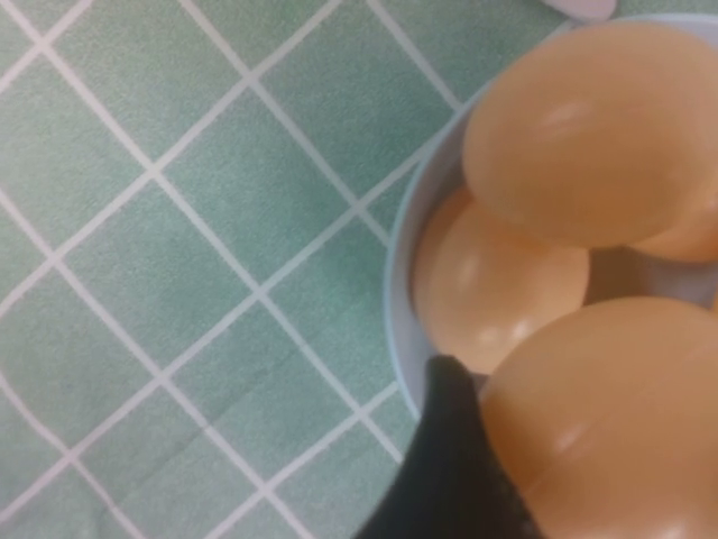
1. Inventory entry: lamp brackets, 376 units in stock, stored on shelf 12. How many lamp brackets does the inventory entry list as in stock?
376 units
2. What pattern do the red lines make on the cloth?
The lines are white, forming a grid.
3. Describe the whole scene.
A pale, round container holding several orange-brown eggs sits at the right of the view, on a green surface crossed by white lines. A blurry dark object, likely part of the gripper, reaches in from the bottom edge next to one of the eggs. Part of a pale pinkish object shows at the top edge.
4. Work out how much farther pixel (x=573, y=225) lies from the camera than the egg @ (x=611, y=421) does.
Close to 37 mm.
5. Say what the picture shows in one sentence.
The picture looks down on several brownish-orange eggs in a pale round container on a green surface with a white grid pattern, with a dark blurry shape at the bottom.
